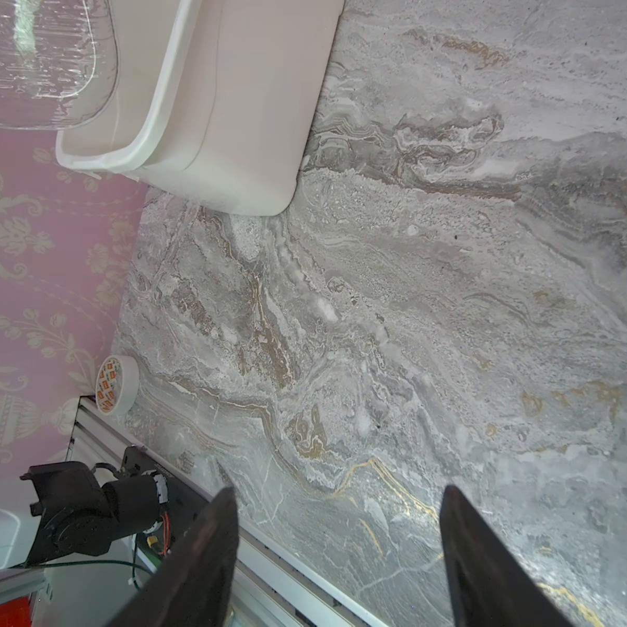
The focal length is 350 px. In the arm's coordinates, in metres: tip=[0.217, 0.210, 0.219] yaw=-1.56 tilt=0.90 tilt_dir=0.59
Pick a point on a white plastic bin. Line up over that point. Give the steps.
White plastic bin: at (202, 123)
Spot straight below the gripper: (494, 443)
Offset right in the image ~ -0.184 m
Offset up in the image ~ 0.247 m
Image right, in the arm's axes = (cos(yaw), sin(yaw)) = (cos(-1.56), sin(-1.56)) = (0.011, -1.000)
Image up, in the arm's axes = (-sin(yaw), cos(yaw)) = (1.000, 0.011)
Move = offset right * image right + offset up * image up = -0.184 * (0.011, -1.000) + 0.247 * (1.000, 0.011) = (0.245, 0.187) m
Target = tip + move = (0.217, 0.210) + (0.245, 0.187) = (0.462, 0.397) m
Length of the move = sqrt(0.245**2 + 0.187**2) = 0.308 m
Lined up before moving (within 0.02 m)? 0.308 >= 0.02, so no
